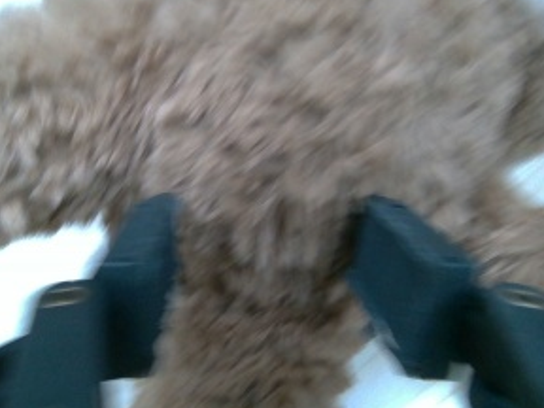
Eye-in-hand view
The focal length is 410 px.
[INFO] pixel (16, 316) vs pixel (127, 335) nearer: Pixel (127, 335).
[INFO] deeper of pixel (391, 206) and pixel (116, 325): Pixel (391, 206).
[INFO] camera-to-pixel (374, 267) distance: 9.2 cm.
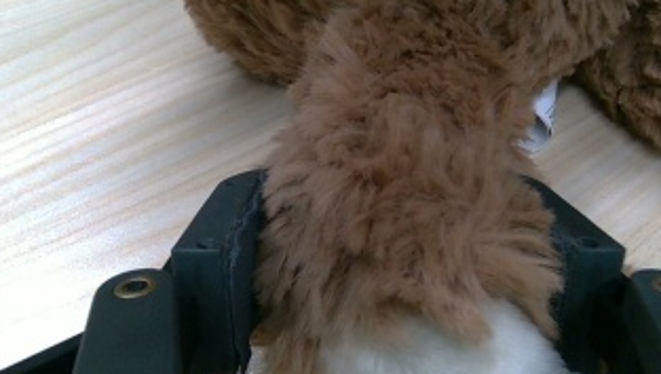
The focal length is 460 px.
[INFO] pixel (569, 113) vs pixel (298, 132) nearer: Pixel (298, 132).
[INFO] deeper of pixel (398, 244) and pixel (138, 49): Pixel (138, 49).
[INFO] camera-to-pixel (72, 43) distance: 18.1 cm.
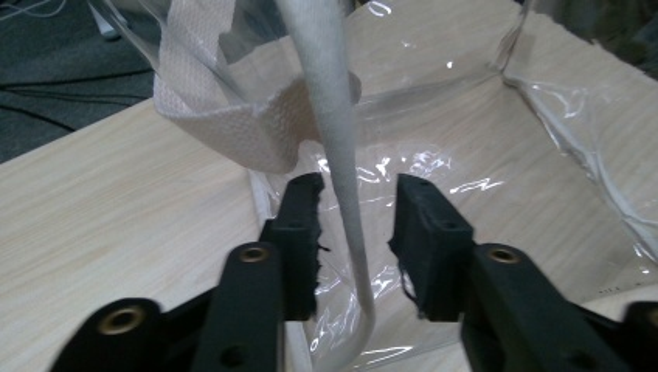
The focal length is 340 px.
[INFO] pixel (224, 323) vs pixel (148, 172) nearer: Pixel (224, 323).
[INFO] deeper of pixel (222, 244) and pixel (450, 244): Pixel (222, 244).
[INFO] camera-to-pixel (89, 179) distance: 25.3 cm.
